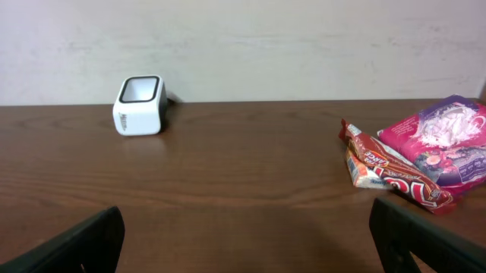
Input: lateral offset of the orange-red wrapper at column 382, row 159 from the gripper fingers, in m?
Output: 0.194m right
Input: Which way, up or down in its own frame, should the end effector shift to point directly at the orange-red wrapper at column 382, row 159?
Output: down
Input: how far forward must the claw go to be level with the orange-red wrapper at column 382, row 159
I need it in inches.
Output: around 8.8in
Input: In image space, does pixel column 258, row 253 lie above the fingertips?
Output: no
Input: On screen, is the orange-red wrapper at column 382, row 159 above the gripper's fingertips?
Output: yes
